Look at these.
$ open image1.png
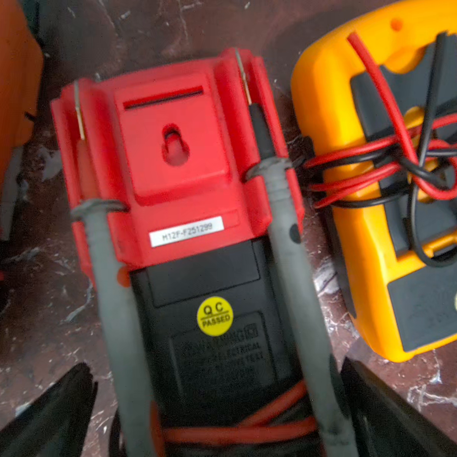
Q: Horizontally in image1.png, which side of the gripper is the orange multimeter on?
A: right
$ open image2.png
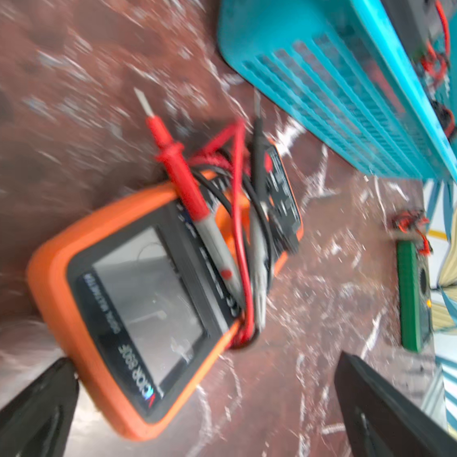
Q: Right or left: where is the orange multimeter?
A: left
